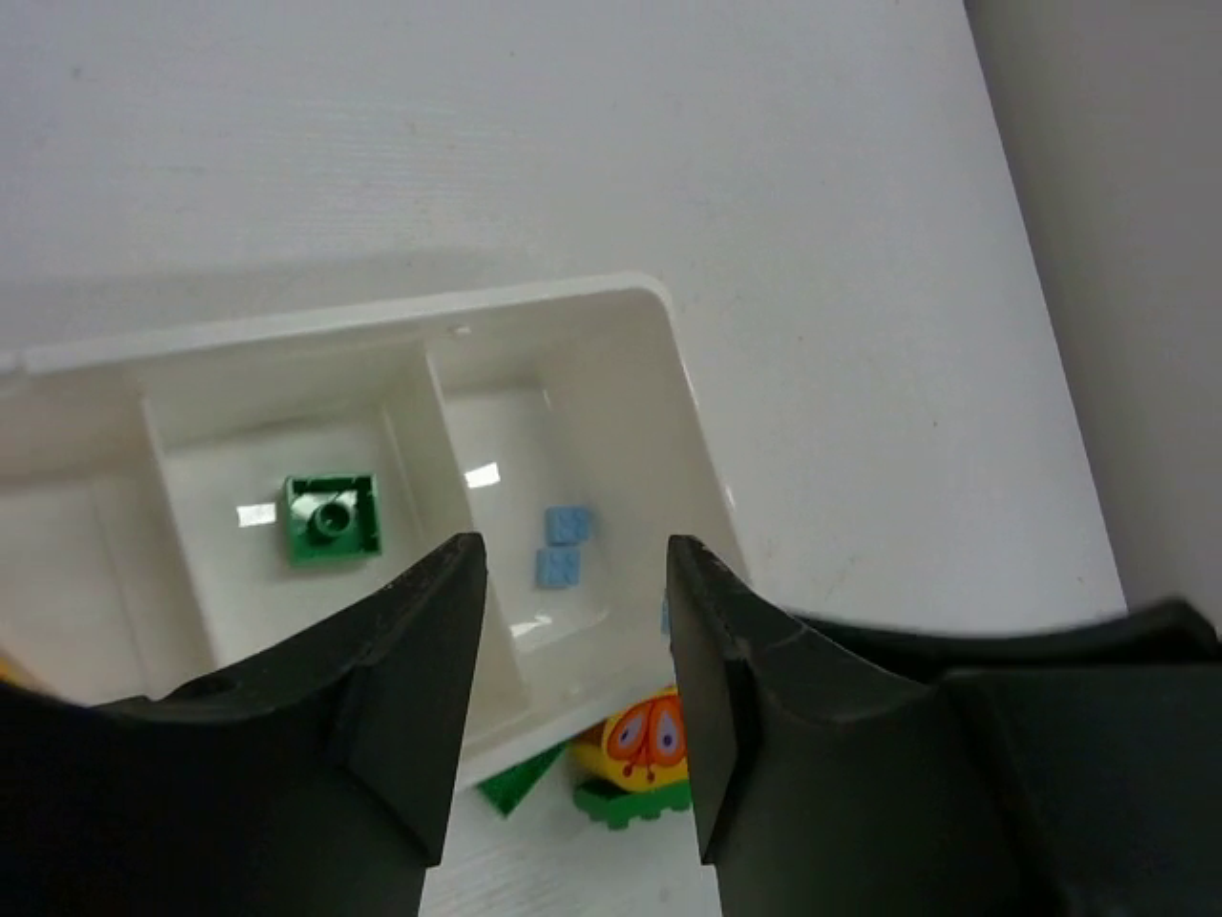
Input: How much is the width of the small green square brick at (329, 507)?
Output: About 3.2 centimeters across.
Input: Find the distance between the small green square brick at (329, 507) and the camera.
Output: Roughly 27.4 centimeters from the viewpoint.
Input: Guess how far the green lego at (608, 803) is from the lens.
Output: Approximately 30.2 centimeters.
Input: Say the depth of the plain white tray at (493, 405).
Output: Somewhere near 33.7 centimeters.
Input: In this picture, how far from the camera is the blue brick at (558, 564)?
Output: The blue brick at (558, 564) sits about 32.8 centimeters away.
